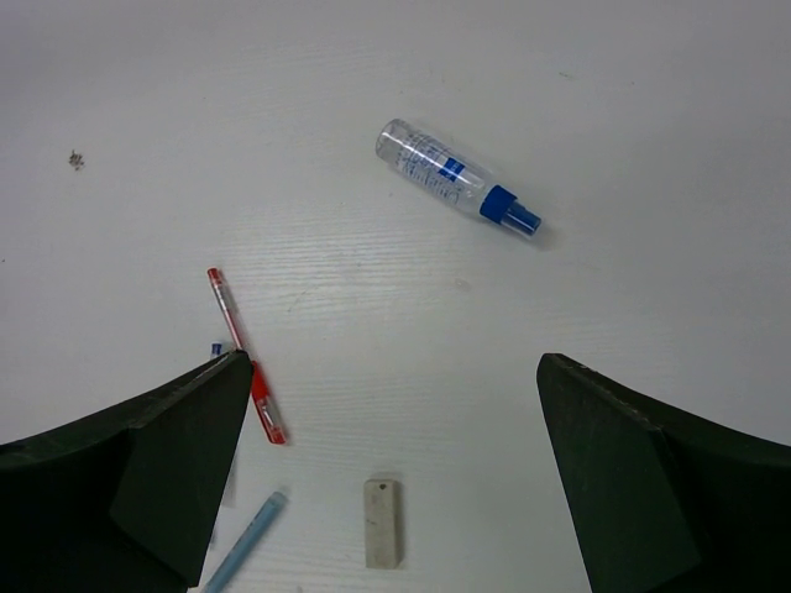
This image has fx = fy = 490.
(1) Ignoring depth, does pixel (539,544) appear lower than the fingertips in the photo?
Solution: yes
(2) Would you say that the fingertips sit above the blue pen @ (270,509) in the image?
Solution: yes
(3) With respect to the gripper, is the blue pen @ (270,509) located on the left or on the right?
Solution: left
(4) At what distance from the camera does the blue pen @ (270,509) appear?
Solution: about 34.0 centimetres
